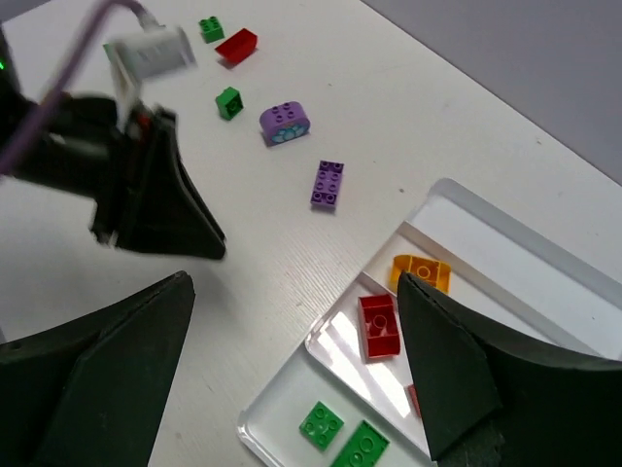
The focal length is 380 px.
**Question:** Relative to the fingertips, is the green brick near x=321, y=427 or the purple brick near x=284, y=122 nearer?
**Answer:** The green brick

